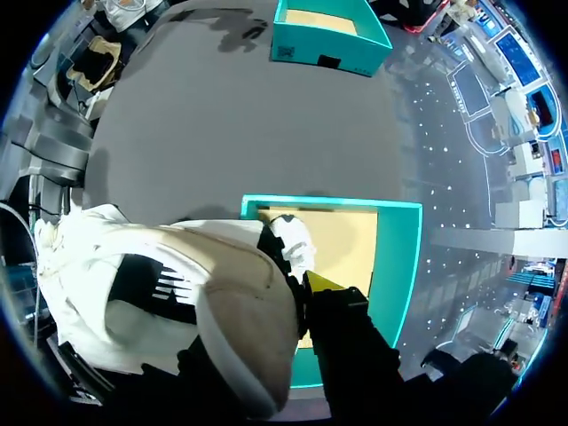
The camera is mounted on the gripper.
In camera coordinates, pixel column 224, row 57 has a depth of 403 millimeters.
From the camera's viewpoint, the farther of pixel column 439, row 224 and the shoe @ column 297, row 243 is pixel column 439, row 224.
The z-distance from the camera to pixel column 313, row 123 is 409 millimeters.
